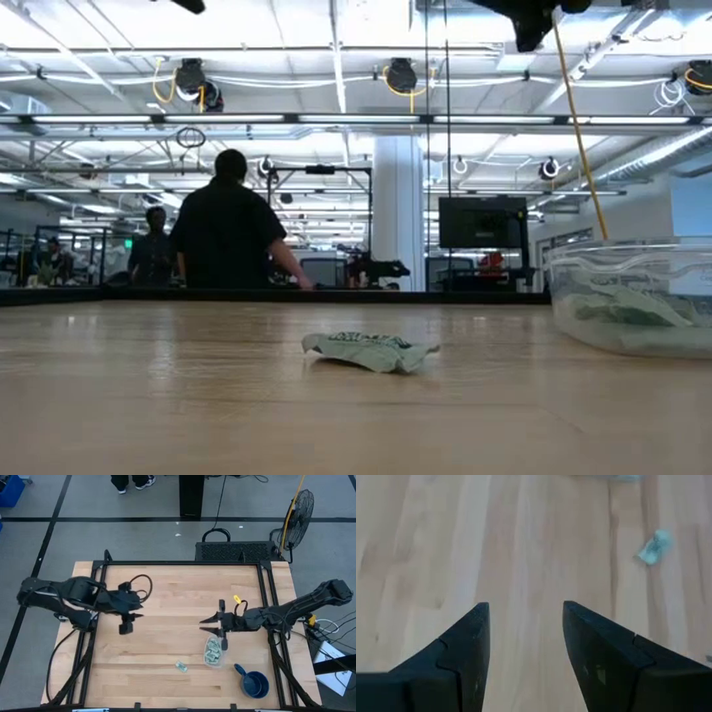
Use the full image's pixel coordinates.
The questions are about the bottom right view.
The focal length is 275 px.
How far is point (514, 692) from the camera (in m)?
0.345
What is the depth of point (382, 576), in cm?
41.3
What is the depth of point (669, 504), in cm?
39.9
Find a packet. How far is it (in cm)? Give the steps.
Position in the image: (657, 546)
Opposite edges: (648, 541), (664, 554)
Apparent span = sqrt((664 - 648)^2 + (554 - 541)^2) = 21 px
Actual span: about 2.7 cm
Distance from the camera = focal length * actual span / apparent span = 275 * 2.7 / 21 = 35.4 cm
